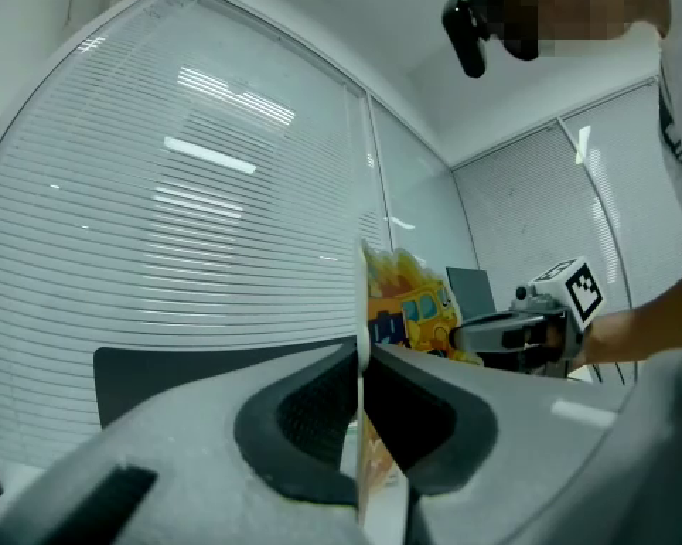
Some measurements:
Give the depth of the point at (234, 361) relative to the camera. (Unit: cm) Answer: I'd say 38.9 centimetres.
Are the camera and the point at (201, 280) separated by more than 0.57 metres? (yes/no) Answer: no
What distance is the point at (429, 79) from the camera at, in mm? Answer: Maybe 1928 millimetres.
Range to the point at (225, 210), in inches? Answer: The point at (225, 210) sits about 18.7 inches away.
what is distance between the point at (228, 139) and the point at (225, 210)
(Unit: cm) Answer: It comes to 22.3 centimetres.
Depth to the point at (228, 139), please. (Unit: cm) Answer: Looks like 49.5 centimetres.
